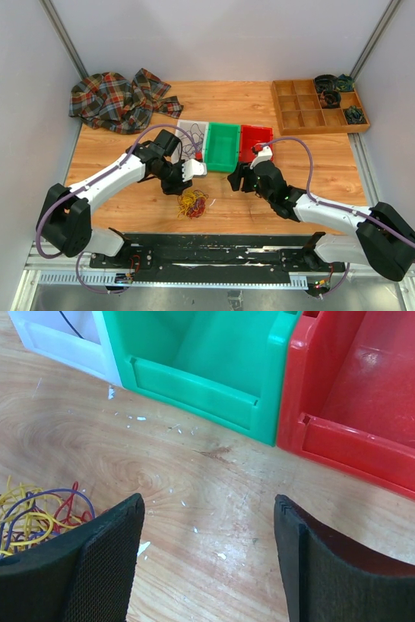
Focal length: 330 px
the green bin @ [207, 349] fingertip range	14.3 centimeters
